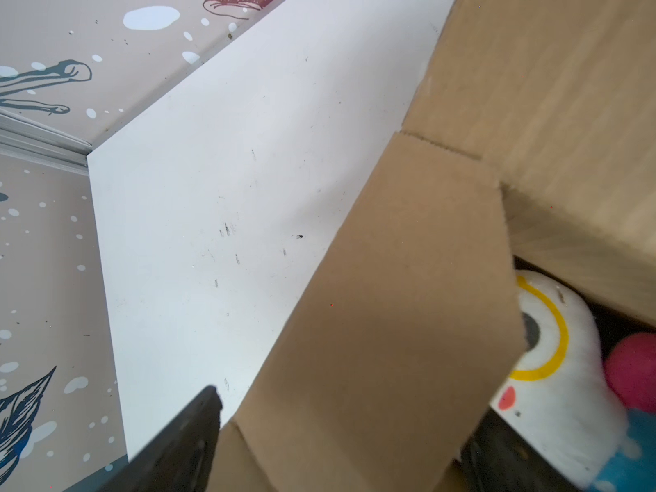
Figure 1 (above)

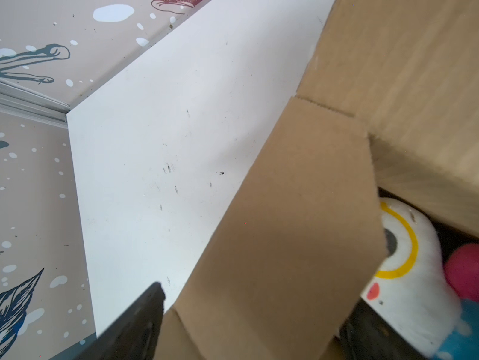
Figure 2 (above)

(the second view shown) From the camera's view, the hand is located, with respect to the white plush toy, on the left.
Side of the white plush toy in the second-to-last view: right.
